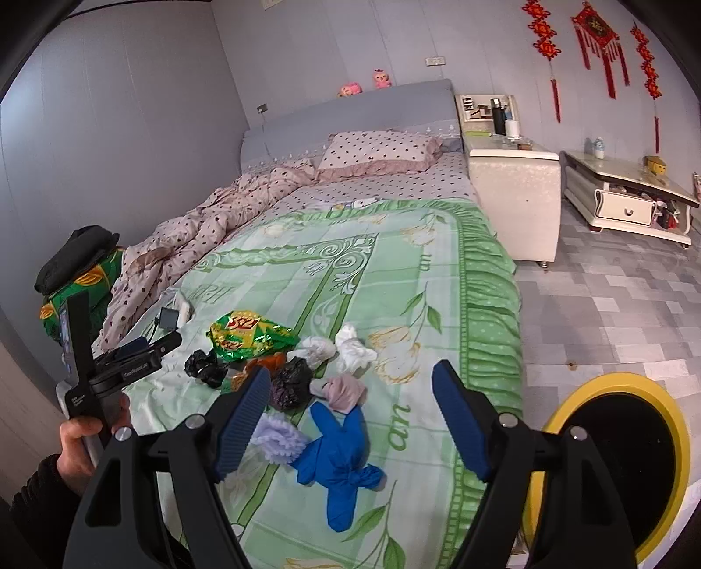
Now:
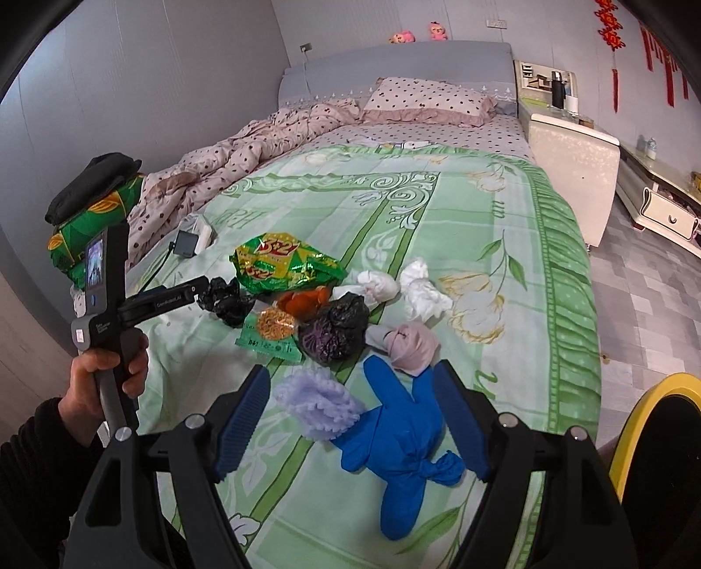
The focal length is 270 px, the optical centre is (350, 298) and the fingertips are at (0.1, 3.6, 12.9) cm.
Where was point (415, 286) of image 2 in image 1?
[345, 346]
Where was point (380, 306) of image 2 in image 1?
[324, 363]
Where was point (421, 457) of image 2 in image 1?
[349, 469]
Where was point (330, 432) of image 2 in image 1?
[284, 456]
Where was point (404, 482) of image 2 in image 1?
[339, 488]
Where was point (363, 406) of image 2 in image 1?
[309, 438]
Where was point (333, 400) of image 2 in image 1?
[283, 434]
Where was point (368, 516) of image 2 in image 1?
[318, 515]
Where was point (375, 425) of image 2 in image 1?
[317, 450]
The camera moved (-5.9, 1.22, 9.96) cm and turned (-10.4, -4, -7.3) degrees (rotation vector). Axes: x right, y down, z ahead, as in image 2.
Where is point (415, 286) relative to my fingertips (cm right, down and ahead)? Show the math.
In image 1: (345, 346)
Lens distortion: small
Corrected for the turn = (345, 346) rotated by (10.4, 4, 7.3) degrees = (361, 297)
Disparity in x = 361 - 415 = -54 px
Pixels from centre = 361 - 350 = 11 px
Depth = (focal length * move right - pixels from centre * move ahead) / disparity = (270 * (-5.9) - 11 * 9.96) / (-54) = (-1593 - 109.56) / (-54) = -1702.56 / (-54) = 31.5 cm
Right of the camera = (x - centre x) * depth / focal length = (415 - 350) * 31.5 / 270 = 7.6 cm
Down from the camera = (y - centre y) * depth / focal length = (286 - 298) * 31.5 / 270 = -1.4 cm
From the fingertips = (right, down, depth) - fingertips = (7.6, -1.4, 31.5) - (0.1, 3.6, 12.9) = (7.5, -5.0, 18.6) cm
Between the fingers? no
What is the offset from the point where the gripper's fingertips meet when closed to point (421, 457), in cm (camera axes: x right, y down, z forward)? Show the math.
In image 1: (349, 469)
Lens distortion: too large to triangulate
Depth: about 17.8 cm
Right of the camera: about 5.5 cm
Down from the camera: about 12.4 cm
From the fingertips = (right, down, depth) - fingertips = (5.5, 12.4, 17.8) - (0.1, 3.6, 12.9) = (5.4, 8.8, 4.9) cm
Between the fingers? no
